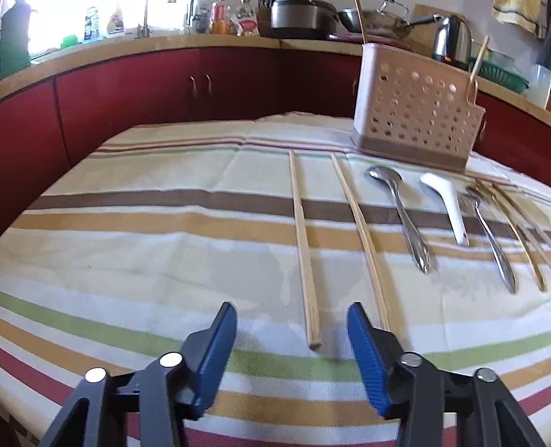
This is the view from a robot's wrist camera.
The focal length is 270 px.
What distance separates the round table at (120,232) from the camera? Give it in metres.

Seen from the camera, the round table at (120,232) lies at a depth of 0.175 m.

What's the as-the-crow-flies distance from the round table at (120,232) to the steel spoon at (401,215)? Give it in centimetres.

From the round table at (120,232) to the steel spoon at (401,215) it is 22.1 cm.

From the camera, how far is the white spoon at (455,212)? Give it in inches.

Relative to the camera, the white spoon at (455,212) sits at a depth of 8.0 in.

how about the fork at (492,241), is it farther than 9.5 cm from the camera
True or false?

true

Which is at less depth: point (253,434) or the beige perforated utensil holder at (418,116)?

Between point (253,434) and the beige perforated utensil holder at (418,116), the one closer to the camera is point (253,434).

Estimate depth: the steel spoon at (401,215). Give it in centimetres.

From where the picture was taken, the steel spoon at (401,215) is about 20.2 cm away.

